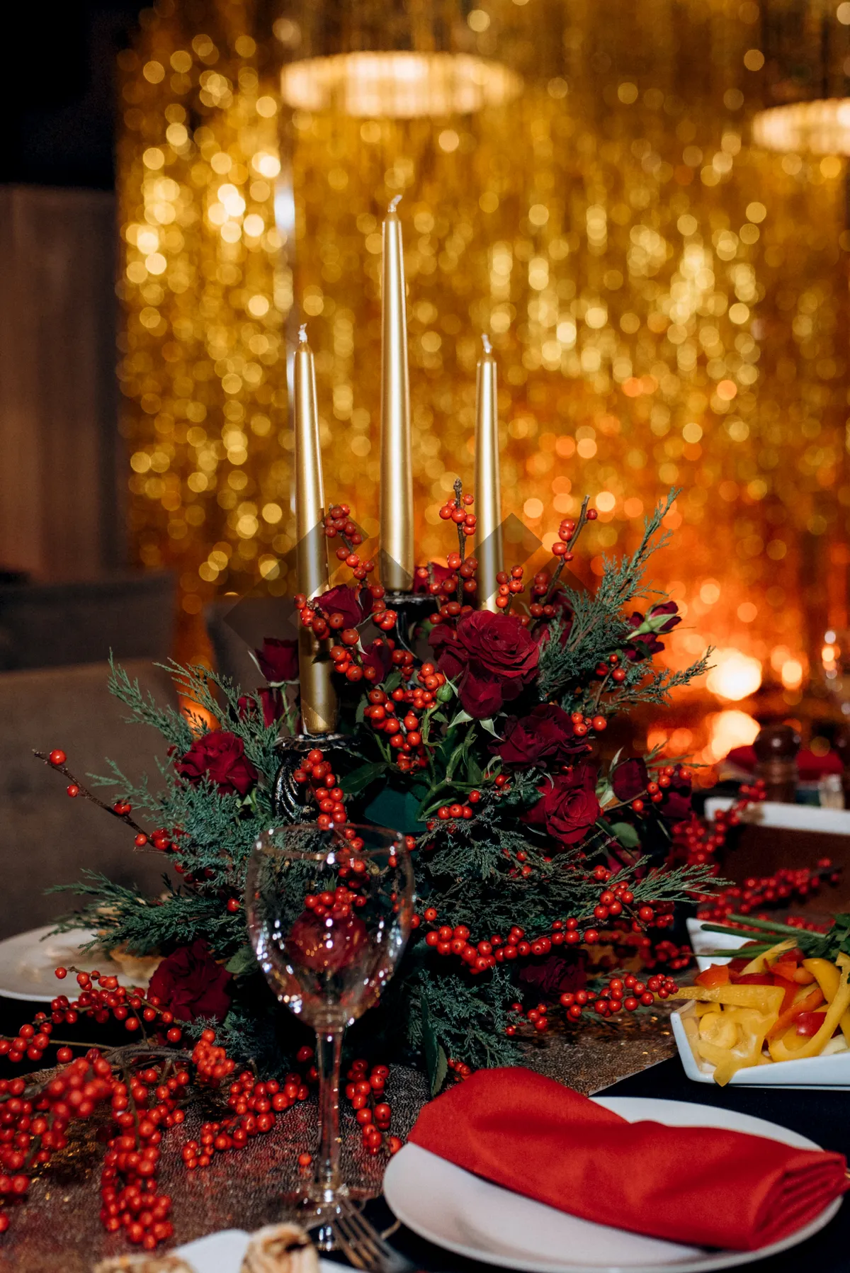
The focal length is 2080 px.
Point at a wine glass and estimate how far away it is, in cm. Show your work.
Position in the image: (330, 953)
Opposite edges: (326, 1247), (333, 827)
Span in the image = sqrt((333 - 326)**2 + (1247 - 827)**2) = 420 px
Physical span ~ 21.2 cm
Depth = focal length * physical span / span in the image = 2080 * 21.2 / 420 = 105.0 cm
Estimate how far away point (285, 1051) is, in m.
1.210
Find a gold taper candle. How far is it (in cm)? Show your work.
Position in the image: (309, 545)
Opposite edges: (302, 327), (317, 732)
Span in the image = sqrt((317 - 302)**2 + (732 - 327)**2) = 405 px
Physical span ~ 23.5 cm
Depth = focal length * physical span / span in the image = 2080 * 23.5 / 405 = 120.7 cm
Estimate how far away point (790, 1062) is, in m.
1.178
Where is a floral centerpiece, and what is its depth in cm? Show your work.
Position in the image: (458, 795)
Opposite edges: (66, 927), (703, 667)
Span in the image = sqrt((703 - 66)**2 + (927 - 667)**2) = 688 px
Physical span ~ 40.7 cm
Depth = focal length * physical span / span in the image = 2080 * 40.7 / 688 = 123.0 cm
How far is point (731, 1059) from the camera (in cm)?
119.6
